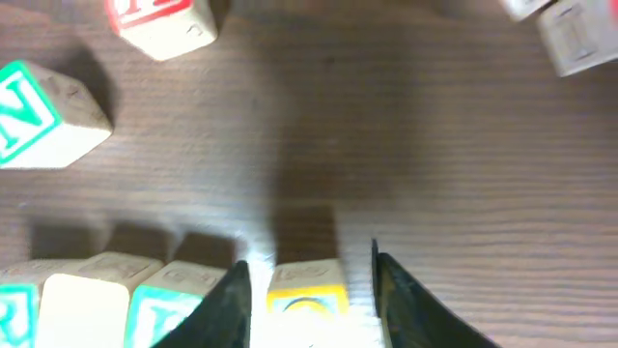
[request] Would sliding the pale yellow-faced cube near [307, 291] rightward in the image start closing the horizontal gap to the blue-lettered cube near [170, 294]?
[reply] no
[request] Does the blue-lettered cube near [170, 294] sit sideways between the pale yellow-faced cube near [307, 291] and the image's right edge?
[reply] no
